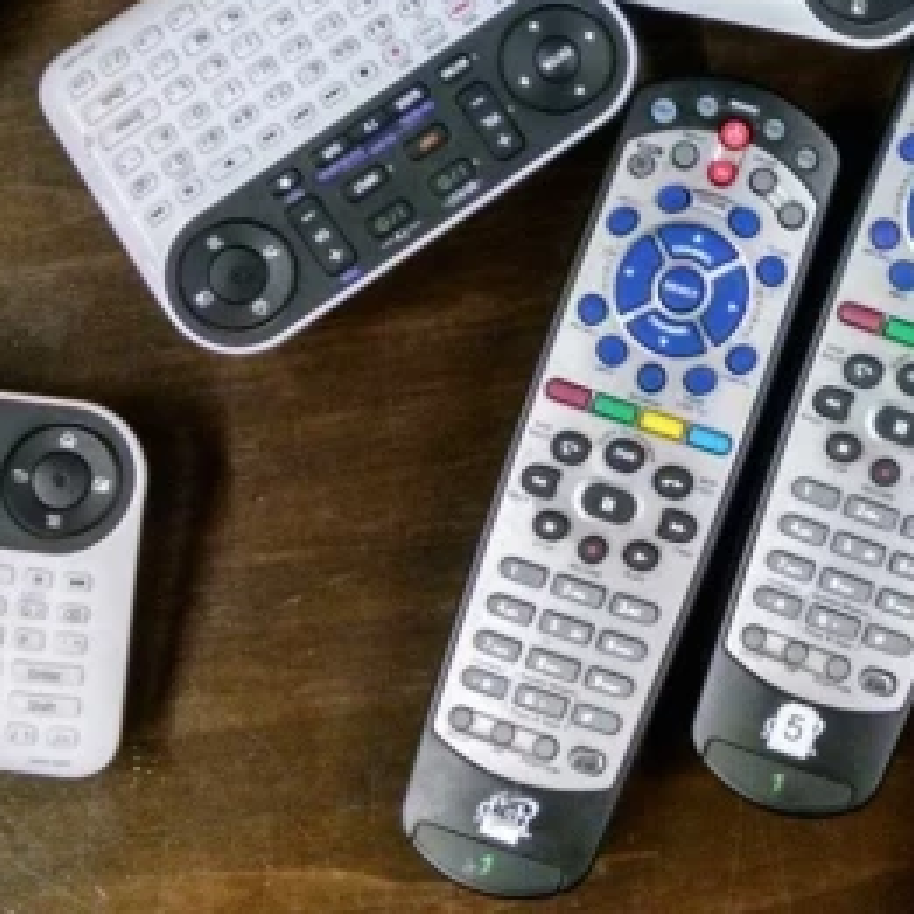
grip width for the remote control @ (618,485) - 5.5 cm
the remote control @ (618,485) longest visible dimension - 21.1 cm
